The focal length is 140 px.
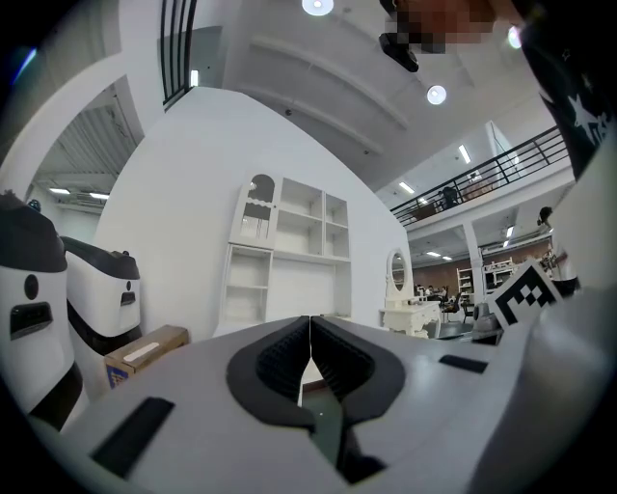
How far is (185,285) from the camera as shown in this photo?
32.32 inches

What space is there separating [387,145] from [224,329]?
6537mm

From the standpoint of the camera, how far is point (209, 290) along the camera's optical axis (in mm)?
888

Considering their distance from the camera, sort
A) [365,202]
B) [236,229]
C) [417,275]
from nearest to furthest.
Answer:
[236,229] → [365,202] → [417,275]

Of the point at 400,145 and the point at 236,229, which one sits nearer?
the point at 236,229

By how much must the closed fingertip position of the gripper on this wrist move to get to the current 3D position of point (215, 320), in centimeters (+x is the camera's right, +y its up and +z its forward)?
(-65.5, -46.5, 74.3)

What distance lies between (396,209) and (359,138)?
2.838 metres

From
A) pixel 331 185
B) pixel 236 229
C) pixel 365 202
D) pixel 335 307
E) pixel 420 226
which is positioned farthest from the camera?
pixel 420 226

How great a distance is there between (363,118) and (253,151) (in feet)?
15.705

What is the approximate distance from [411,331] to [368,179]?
5242mm

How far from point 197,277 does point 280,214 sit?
30.53 inches

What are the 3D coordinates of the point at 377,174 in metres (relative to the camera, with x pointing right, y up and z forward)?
(2.530, 2.658, 4.726)

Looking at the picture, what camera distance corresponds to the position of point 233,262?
1.045 m

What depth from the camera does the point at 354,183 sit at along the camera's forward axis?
197.7 cm

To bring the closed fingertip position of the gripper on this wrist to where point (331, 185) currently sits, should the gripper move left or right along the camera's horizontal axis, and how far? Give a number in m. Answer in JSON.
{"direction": "right", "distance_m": 0.276}

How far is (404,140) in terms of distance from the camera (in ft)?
12.570

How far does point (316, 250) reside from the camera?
122.3cm

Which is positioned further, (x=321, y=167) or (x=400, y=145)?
(x=400, y=145)

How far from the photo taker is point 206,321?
0.824 meters

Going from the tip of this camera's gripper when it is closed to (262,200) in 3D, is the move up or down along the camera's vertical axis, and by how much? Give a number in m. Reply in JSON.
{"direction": "up", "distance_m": 0.390}

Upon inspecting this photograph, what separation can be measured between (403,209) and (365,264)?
398.5 cm

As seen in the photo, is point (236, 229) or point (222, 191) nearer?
point (236, 229)

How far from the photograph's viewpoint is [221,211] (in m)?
1.056

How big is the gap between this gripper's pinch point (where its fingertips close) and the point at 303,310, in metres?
1.199

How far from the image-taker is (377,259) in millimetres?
1797

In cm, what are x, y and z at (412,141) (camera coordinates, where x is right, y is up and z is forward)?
(347.8, 353.5, 363.3)

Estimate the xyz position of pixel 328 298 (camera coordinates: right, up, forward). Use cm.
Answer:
(19.0, -49.6, 133.6)
